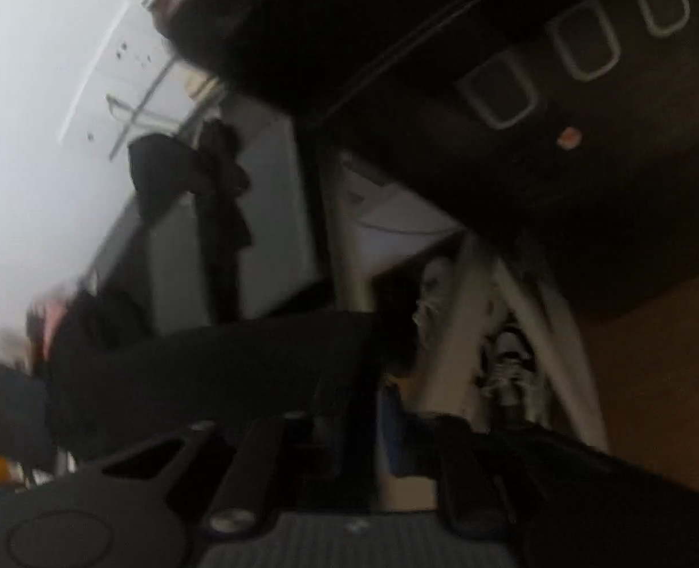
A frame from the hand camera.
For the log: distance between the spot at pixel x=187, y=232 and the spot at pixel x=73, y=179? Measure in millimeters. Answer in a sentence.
The distance separating the spot at pixel x=187, y=232 and the spot at pixel x=73, y=179 is roughly 490 mm.

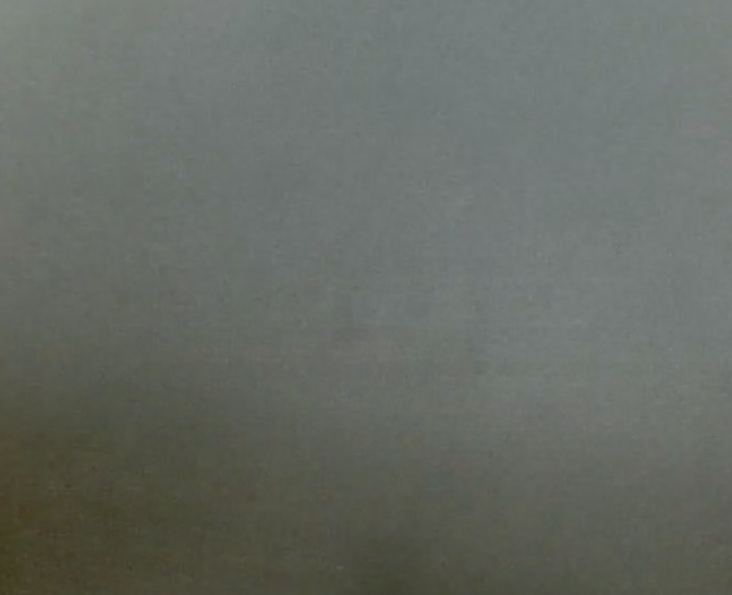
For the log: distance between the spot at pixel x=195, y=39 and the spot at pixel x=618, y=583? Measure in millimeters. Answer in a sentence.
The distance separating the spot at pixel x=195, y=39 and the spot at pixel x=618, y=583 is roughly 165 mm.

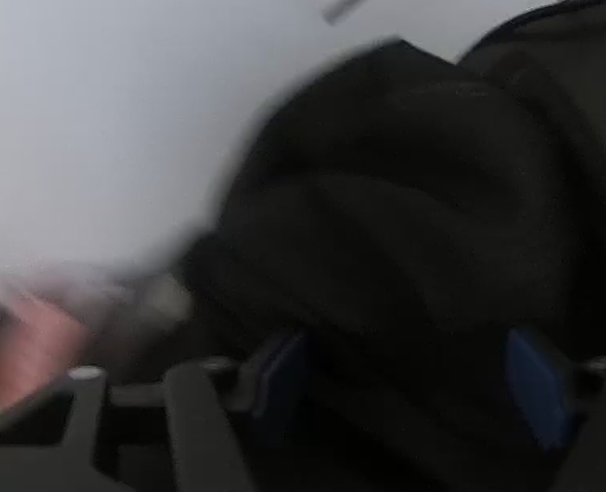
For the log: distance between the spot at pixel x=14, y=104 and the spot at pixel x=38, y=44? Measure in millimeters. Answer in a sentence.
The distance separating the spot at pixel x=14, y=104 and the spot at pixel x=38, y=44 is roughly 76 mm.

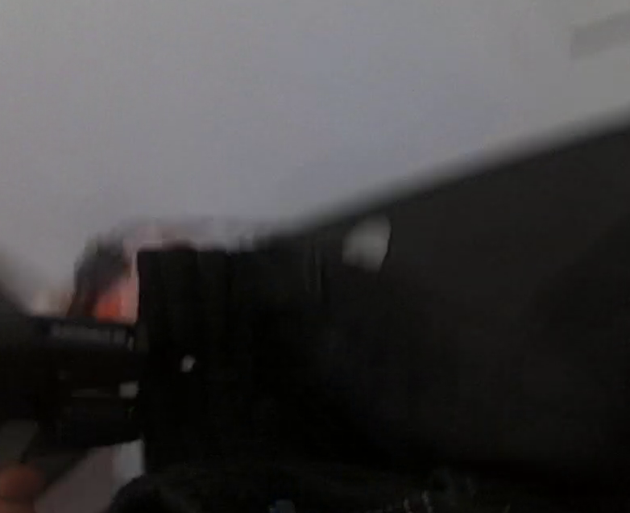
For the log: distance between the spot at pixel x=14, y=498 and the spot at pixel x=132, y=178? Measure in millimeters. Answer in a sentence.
The distance separating the spot at pixel x=14, y=498 and the spot at pixel x=132, y=178 is roughly 543 mm.

